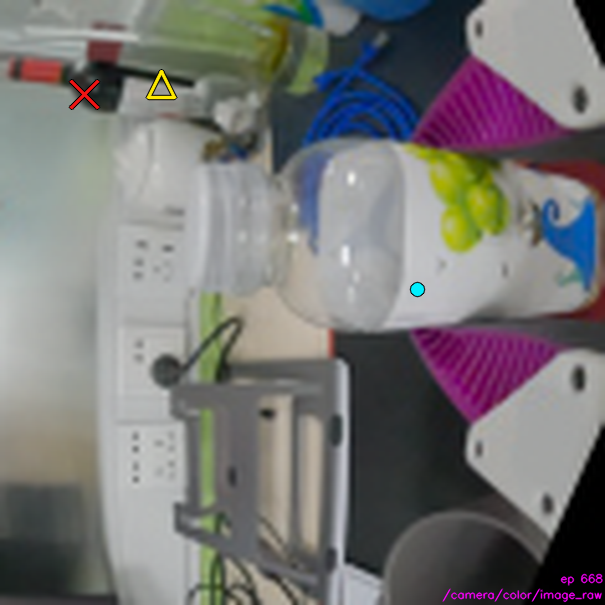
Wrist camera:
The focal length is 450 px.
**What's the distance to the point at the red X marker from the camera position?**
413 mm

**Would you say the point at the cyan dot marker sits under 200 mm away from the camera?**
Yes

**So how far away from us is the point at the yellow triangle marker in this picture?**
435 mm

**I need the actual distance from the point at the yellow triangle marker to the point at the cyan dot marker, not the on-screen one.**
441 mm

